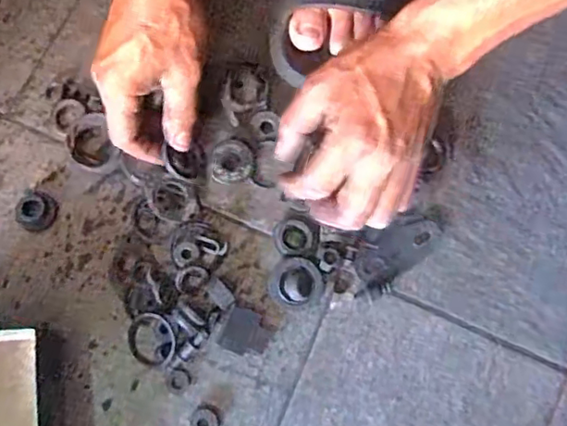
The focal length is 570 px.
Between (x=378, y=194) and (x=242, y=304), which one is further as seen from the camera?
(x=242, y=304)

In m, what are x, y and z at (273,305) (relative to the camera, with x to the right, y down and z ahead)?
(-0.008, 0.066, 0.422)

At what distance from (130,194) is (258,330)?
0.142 meters

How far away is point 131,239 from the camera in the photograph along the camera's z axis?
1.397ft

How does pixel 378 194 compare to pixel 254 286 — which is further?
pixel 254 286

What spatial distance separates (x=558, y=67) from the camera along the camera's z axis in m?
0.484

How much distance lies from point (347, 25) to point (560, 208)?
0.715 feet

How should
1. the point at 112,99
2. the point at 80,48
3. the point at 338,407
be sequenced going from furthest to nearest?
the point at 80,48
the point at 338,407
the point at 112,99

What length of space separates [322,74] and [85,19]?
0.230 metres

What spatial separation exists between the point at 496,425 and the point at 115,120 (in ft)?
1.092

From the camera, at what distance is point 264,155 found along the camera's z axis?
44.3cm

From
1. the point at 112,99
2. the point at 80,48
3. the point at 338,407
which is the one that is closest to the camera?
the point at 112,99

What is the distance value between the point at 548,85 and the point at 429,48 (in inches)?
6.91

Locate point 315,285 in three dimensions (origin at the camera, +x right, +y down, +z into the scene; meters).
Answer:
(0.023, 0.052, 0.425)

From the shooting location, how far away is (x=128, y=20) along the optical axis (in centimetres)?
35.5

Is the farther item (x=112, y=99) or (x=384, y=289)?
(x=384, y=289)

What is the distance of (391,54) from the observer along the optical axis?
354 mm

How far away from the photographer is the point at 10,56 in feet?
1.479

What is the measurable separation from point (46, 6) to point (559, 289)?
1.539ft

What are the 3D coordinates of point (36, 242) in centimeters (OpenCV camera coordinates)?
(-18.8, 2.2, 42.0)

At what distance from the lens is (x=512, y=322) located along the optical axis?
1.437 feet

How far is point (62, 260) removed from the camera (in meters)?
0.419

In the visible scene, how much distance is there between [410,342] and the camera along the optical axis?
426 mm
